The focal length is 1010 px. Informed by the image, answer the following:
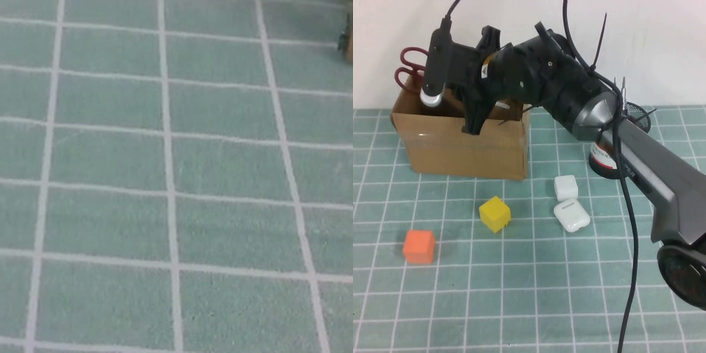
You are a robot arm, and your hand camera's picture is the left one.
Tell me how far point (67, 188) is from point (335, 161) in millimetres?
113

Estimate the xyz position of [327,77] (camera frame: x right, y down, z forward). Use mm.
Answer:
(68, -45, 479)

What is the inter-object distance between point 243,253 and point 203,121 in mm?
84

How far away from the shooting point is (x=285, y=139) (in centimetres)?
43.5

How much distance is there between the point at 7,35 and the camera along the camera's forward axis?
0.473 m

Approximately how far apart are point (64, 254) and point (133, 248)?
0.083ft

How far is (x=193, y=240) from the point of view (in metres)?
0.375

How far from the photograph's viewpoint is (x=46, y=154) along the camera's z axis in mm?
405

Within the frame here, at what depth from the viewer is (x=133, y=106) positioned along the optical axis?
440 millimetres

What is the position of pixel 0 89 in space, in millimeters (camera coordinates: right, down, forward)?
(-76, -38, 437)

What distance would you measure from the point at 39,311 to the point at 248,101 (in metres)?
0.163

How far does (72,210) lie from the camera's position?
38.0 cm

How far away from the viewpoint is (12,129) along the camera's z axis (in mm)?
415

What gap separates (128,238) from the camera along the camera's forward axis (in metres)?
0.371

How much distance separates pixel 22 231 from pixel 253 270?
0.085 m

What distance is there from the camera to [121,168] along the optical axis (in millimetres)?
404

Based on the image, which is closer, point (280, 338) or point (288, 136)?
point (280, 338)

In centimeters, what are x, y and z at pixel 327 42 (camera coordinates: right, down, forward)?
(7.2, -6.4, 50.4)

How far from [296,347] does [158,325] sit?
1.82 inches
